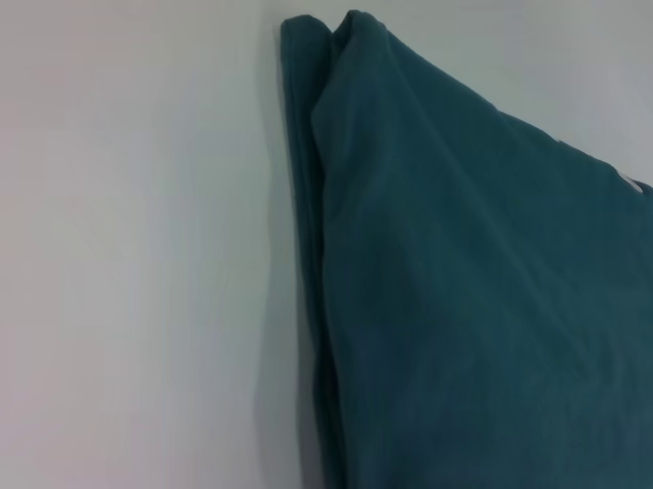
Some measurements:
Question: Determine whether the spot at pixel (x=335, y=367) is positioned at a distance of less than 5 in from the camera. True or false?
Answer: False.

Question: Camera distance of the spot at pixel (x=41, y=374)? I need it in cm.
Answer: 17.3 cm.

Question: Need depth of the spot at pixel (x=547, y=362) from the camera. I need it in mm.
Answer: 289 mm.

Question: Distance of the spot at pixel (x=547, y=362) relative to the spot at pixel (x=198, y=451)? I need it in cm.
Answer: 17.3 cm.

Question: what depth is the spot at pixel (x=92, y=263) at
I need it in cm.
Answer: 19.4 cm.

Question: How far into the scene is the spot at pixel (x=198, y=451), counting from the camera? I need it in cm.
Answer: 19.0 cm.

